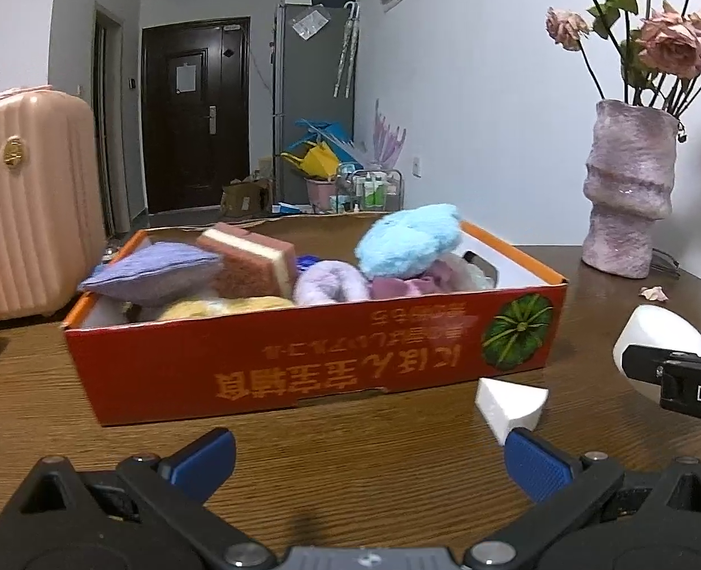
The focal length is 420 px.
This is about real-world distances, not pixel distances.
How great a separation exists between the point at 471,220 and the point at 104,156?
10.881 ft

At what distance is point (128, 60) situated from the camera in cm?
339.0

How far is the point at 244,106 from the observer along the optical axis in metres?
4.258

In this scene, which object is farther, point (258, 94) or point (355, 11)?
point (258, 94)

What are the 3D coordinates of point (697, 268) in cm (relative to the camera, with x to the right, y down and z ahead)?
(59.9, -4.7, 55.3)

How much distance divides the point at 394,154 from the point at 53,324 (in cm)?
196.6

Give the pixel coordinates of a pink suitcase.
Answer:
[7, 204]

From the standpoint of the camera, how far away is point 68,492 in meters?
0.067

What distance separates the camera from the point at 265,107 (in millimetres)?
4322

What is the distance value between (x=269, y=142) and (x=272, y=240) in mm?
4527

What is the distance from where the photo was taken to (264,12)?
12.689ft

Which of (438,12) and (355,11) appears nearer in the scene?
(438,12)

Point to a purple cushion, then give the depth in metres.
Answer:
(154,275), 0.248 metres

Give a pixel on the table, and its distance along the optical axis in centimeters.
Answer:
(317, 447), 22.5 centimeters

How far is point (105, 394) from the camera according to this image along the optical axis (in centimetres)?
22.1

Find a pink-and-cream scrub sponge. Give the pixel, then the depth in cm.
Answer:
[252,260], 31.4 cm

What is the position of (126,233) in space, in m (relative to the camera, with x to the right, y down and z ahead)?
(-2.115, -0.530, 3.599)

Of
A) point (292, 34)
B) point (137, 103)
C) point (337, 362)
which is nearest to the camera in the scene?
point (337, 362)

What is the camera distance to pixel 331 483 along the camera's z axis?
201mm

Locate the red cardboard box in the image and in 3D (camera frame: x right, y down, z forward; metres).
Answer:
(289,362), at (-0.035, 0.045, 0.241)

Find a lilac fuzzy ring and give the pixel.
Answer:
(332,283)

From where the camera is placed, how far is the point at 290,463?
0.697 feet

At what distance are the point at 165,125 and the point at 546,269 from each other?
4.706m
